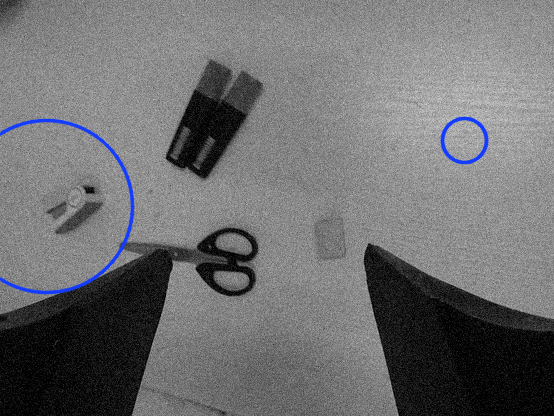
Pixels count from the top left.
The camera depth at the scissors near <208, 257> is 33.0 cm.
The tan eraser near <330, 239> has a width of 2.3 cm.
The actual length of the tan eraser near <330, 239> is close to 3.3 cm.
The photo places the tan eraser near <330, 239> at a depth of 29.3 cm.
